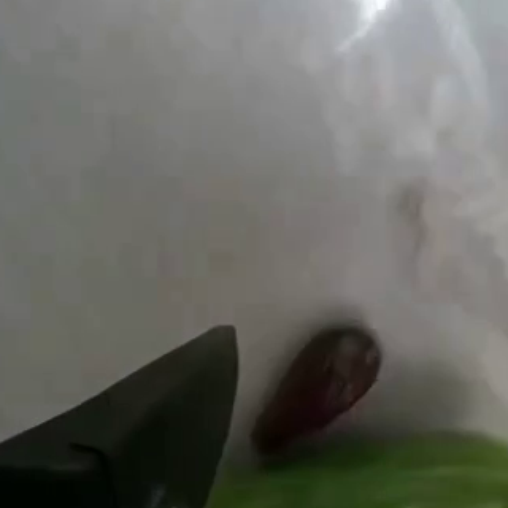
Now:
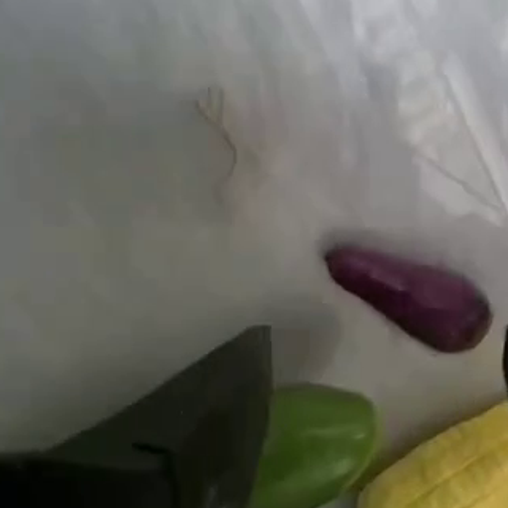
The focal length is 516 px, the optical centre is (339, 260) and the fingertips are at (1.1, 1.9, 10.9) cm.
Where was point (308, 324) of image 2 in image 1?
[440, 379]
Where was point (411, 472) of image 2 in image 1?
out of view
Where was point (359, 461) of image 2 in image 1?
out of view
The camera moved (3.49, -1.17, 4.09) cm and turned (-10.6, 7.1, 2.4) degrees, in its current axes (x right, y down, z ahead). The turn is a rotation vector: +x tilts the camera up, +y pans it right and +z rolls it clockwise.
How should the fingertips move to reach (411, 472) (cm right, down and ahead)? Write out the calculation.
In image 1: out of view, so can't triangulate
Estimated depth: about 18.3 cm
Right of the camera = (x - centre x) * depth / focal length = (411 - 339) * 18.3 / 516 = 2.6 cm
Down from the camera = (y - centre y) * depth / focal length = (472 - 260) * 18.3 / 516 = 7.5 cm
From the fingertips = (right, down, depth) - fingertips = (2.6, 7.5, 18.3) - (1.1, 1.9, 10.9) = (1.5, 5.6, 7.4) cm
Between the fingers? no
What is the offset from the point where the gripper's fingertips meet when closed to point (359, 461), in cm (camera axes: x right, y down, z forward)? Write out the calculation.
In image 1: out of view, so can't triangulate
Estimated depth: about 15.7 cm
Right of the camera = (x - centre x) * depth / focal length = (359 - 339) * 15.7 / 516 = 0.6 cm
Down from the camera = (y - centre y) * depth / focal length = (461 - 260) * 15.7 / 516 = 6.1 cm
From the fingertips = (right, down, depth) - fingertips = (0.6, 6.1, 15.7) - (1.1, 1.9, 10.9) = (-0.5, 4.2, 4.8) cm
Between the fingers? no
